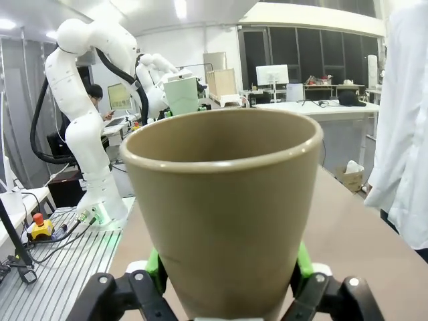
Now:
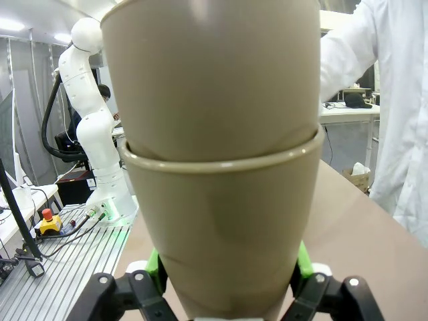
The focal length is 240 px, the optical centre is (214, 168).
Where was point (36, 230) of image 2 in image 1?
[28, 234]
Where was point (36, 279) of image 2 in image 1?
[29, 286]
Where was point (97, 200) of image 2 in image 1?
[88, 204]
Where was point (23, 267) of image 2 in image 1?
[15, 273]
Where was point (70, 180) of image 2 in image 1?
[62, 181]
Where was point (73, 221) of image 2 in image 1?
[65, 225]
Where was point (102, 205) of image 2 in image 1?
[93, 209]
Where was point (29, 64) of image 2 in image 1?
[21, 63]
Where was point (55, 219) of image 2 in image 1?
[46, 224]
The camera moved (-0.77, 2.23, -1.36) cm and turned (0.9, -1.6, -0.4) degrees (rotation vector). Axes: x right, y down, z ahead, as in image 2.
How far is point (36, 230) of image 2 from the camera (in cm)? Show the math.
Same point in image 1: (28, 234)
Lens distortion: too large to triangulate
Depth ≈ 75.7 cm
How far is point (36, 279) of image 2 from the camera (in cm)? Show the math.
Same point in image 1: (29, 286)
Lens distortion: too large to triangulate
Depth ≈ 53.6 cm
